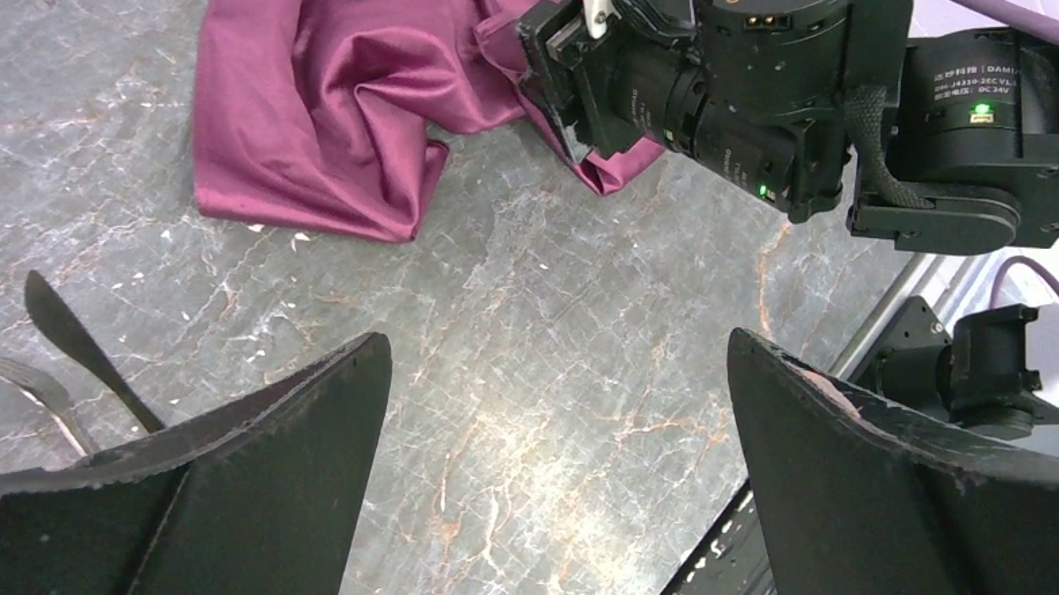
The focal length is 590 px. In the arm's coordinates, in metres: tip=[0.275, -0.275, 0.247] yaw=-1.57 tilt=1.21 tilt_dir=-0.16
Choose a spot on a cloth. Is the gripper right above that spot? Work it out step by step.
Cloth: at (361, 48)
Going straight down, the gripper lands at: (413, 406)
Gap right in the picture ≈ -0.054 m
Gap up in the picture ≈ 0.202 m
Picture right, in the arm's axes = (cos(yaw), sin(yaw)) = (cos(-1.57), sin(-1.57)) = (0.001, -1.000)
Picture up, in the arm's axes = (-sin(yaw), cos(yaw)) = (1.000, 0.001)
Move = gap right * picture right + gap up * picture up = -0.054 * (0.001, -1.000) + 0.202 * (1.000, 0.001) = (0.202, 0.054) m
Goal = tip + move = (0.275, -0.275) + (0.202, 0.054) = (0.477, -0.221) m
Length of the move = sqrt(0.202^2 + 0.054^2) = 0.209 m
Lined up (within 0.02 m)? 0.209 >= 0.02, so no
